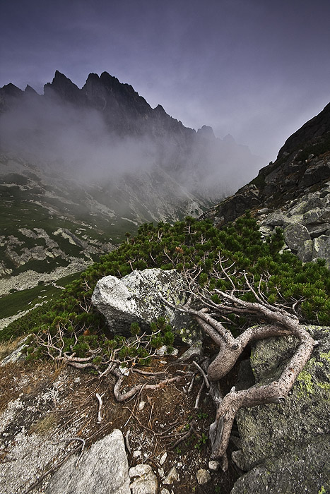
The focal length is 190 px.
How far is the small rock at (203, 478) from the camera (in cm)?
355.3
